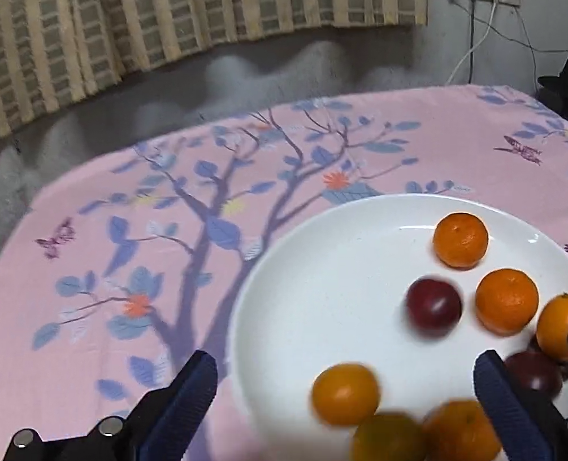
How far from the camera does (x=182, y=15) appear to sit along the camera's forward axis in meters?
0.679

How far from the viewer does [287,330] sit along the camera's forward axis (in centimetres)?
22.6

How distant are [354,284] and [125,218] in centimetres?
27.3

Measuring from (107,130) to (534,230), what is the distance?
41.19 inches

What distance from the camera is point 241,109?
0.961 meters

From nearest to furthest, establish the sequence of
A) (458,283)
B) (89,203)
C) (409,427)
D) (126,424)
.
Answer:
(126,424) → (409,427) → (458,283) → (89,203)

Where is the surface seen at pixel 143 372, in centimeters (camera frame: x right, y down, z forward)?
(-10.8, 10.1, 22.8)

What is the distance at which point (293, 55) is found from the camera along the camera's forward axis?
0.885 meters

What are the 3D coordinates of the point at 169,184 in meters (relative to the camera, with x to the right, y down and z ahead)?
(-0.143, -0.059, 0.415)

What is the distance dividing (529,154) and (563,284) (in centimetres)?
25.2

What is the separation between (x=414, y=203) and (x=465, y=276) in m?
0.078

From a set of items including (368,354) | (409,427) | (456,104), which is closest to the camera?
(409,427)

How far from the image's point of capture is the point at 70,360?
242 mm

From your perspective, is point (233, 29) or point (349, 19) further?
point (233, 29)

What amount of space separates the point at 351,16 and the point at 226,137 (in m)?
0.482

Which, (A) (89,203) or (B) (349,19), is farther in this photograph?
(B) (349,19)

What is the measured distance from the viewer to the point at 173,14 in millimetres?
666

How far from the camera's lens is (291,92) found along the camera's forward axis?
951 mm

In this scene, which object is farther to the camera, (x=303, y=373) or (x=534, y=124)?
(x=534, y=124)

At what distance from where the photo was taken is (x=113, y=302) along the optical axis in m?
0.285

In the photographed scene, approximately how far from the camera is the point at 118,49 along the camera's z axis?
0.679 meters

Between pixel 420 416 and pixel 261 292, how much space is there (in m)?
0.131

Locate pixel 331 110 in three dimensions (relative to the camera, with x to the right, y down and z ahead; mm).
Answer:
(67, -183, 502)
